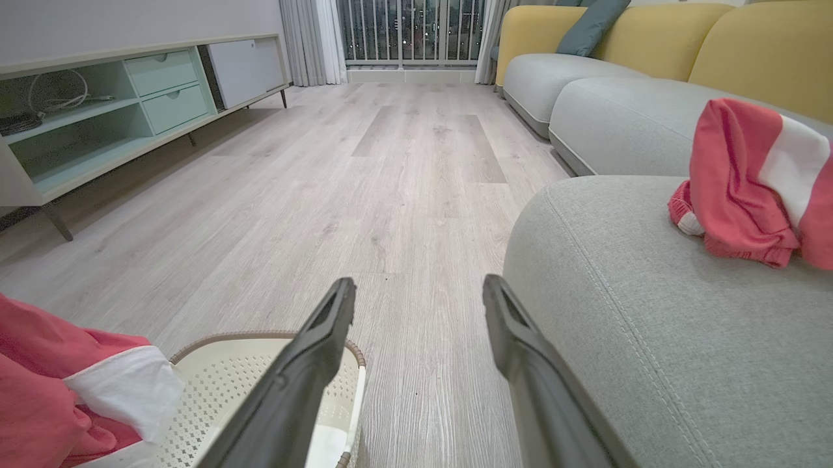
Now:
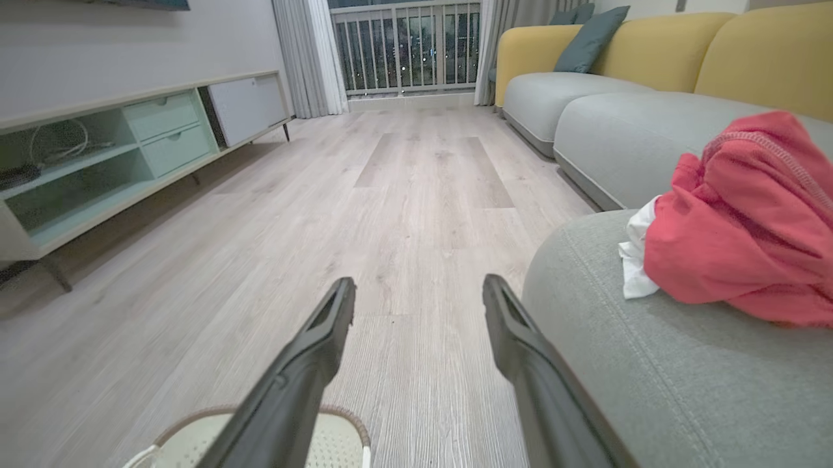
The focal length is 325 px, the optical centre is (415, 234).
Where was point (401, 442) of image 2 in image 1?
[390, 377]
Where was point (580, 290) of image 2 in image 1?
[555, 238]
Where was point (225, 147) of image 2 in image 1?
[223, 108]
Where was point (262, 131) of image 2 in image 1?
[260, 96]
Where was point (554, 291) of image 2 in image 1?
[534, 242]
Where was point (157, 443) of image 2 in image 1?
[172, 361]
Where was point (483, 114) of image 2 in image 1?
[483, 92]
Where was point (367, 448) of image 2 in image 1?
[362, 370]
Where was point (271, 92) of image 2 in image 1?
[269, 56]
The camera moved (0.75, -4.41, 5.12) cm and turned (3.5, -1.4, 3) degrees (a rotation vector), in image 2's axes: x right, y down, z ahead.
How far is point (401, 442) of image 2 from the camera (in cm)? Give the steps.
Match in image 1: (390, 377)
Lens distortion: small
With the camera's turn undone = (390, 377) rotated by (-3.5, 1.4, -3) degrees = (406, 402)
Shift in y = 402 - 442 = -40 px
Pixels from centre = 402 - 234 = 168 px
Depth = (focal length · move down - pixels from centre · move ahead) / shift = (325 · (-4.41) - 168 · 5.12) / (-40) = (-1433.25 - 860.16) / (-40) = -2293.41 / (-40) = 57.3 cm
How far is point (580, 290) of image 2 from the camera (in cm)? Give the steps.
Match in image 1: (555, 238)
Lens distortion: small
With the camera's turn undone = (555, 238) rotated by (-3.5, 1.4, -3) degrees = (565, 250)
Shift in y = 250 - 290 = -40 px
Pixels from centre = 250 - 234 = 16 px
Depth = (focal length · move down - pixels from centre · move ahead) / shift = (325 · (-4.41) - 16 · 5.12) / (-40) = (-1433.25 - 81.92) / (-40) = -1515.17 / (-40) = 37.9 cm
